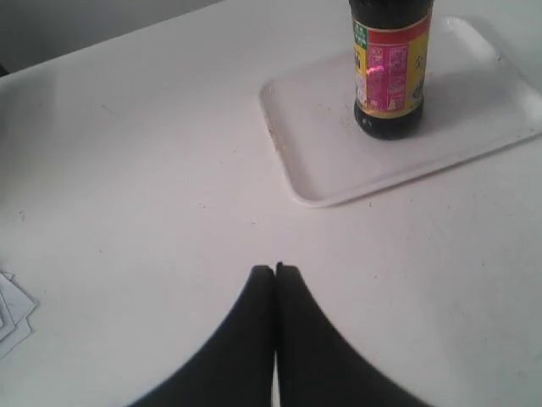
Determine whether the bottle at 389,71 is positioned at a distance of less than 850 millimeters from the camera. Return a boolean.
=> true
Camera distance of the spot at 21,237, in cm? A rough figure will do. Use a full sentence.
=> In this image, the depth of the spot at 21,237 is roughly 45 centimeters.
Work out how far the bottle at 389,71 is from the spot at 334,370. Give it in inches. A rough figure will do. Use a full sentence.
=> The segment joining the bottle at 389,71 and the spot at 334,370 has a length of 12 inches.
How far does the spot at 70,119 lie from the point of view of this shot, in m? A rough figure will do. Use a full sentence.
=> The spot at 70,119 has a depth from the camera of 0.55 meters.
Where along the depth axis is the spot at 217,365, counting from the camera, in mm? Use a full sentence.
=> The distance between the lens and the spot at 217,365 is 70 millimeters.
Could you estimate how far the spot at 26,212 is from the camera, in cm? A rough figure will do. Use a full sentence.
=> The z-distance from the camera to the spot at 26,212 is 47 centimeters.
